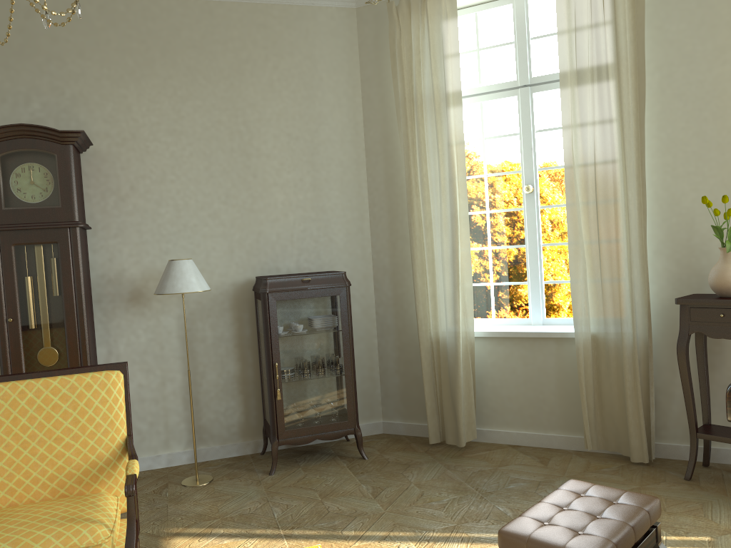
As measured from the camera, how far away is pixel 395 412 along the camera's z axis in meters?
5.22

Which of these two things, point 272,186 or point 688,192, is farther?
point 272,186

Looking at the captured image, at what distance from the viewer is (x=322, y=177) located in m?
5.08

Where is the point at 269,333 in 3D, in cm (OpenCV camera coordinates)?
(-67, 42, 443)

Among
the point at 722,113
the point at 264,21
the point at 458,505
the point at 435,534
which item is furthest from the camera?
the point at 264,21

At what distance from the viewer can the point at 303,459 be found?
4.72 m

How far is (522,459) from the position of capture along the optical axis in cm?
443

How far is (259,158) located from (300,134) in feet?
1.25

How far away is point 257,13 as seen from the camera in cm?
490

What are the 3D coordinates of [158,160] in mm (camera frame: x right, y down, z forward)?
(-1541, -846, 4705)

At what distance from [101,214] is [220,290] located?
101 centimetres

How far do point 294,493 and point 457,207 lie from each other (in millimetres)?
2261

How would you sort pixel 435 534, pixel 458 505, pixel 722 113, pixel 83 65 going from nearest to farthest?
pixel 435 534 → pixel 458 505 → pixel 722 113 → pixel 83 65

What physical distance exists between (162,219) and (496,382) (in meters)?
2.79

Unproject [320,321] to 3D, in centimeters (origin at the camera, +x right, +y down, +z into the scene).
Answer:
(-32, 34, 454)

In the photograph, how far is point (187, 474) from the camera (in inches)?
179

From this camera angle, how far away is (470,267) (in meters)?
4.65

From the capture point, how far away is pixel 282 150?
498 centimetres

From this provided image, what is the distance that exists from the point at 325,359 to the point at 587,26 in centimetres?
287

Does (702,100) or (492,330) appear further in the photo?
(492,330)

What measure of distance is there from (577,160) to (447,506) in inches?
95.5

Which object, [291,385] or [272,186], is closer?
[291,385]

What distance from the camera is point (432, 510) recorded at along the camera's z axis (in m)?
3.68
